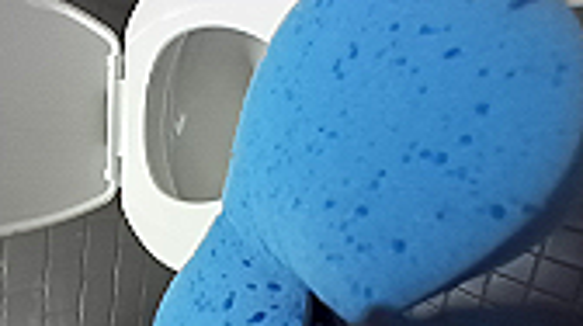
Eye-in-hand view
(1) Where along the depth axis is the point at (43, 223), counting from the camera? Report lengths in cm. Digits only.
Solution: 45.3
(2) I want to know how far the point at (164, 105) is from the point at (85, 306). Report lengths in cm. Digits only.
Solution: 67.5
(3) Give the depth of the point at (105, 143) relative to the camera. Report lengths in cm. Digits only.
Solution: 50.0
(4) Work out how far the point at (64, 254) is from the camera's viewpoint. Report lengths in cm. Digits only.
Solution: 74.9
